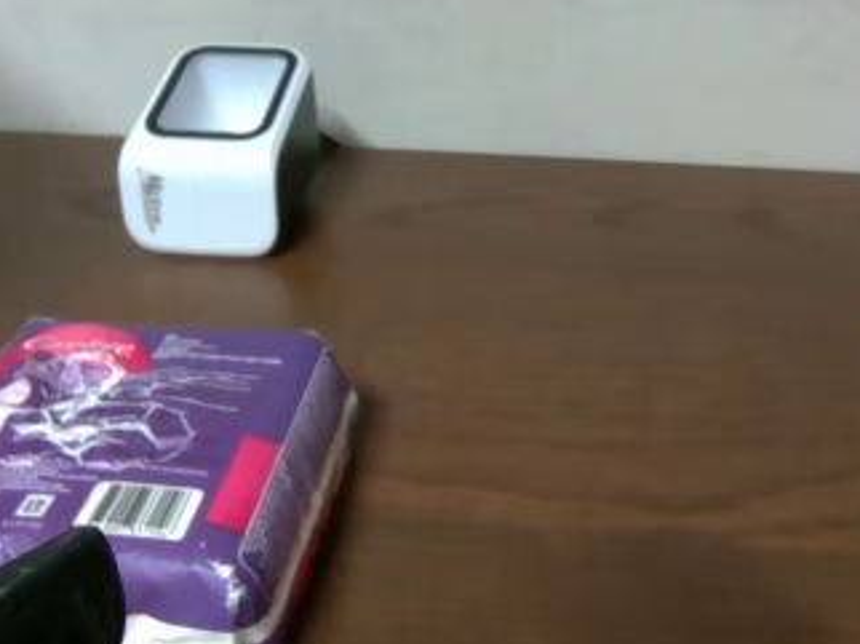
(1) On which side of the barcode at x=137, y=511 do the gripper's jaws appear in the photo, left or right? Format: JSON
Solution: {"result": "right"}
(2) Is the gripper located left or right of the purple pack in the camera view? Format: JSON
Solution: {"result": "right"}
